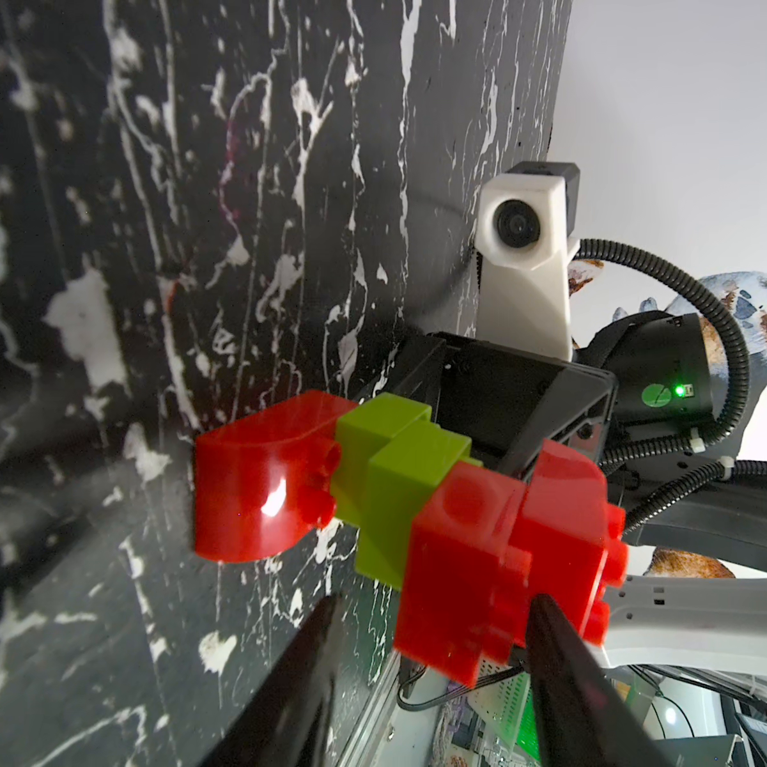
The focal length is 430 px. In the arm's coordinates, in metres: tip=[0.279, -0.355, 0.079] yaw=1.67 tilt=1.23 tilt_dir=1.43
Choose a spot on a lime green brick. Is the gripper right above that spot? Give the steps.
Lime green brick: pixel (408, 467)
Spot straight below the gripper: (268, 548)
Offset right in the image ≈ 0.024 m
Offset up in the image ≈ 0.015 m
Image right, in the arm's axes = (cos(yaw), sin(yaw)) = (cos(1.67), sin(1.67)) = (-0.099, 0.995)
Image up, in the arm's axes = (-sin(yaw), cos(yaw)) = (-0.995, -0.099)
Move = offset right × image right + offset up × image up = 0.024 × (-0.099, 0.995) + 0.015 × (-0.995, -0.099) = (-0.017, 0.022) m
New position = tip + move = (0.279, -0.355) + (-0.017, 0.022) = (0.262, -0.333) m
Length of the move = √((-0.017)² + 0.022²) = 0.028 m
Lined up (within 0.02 m)? 0.028 ≥ 0.02, so no
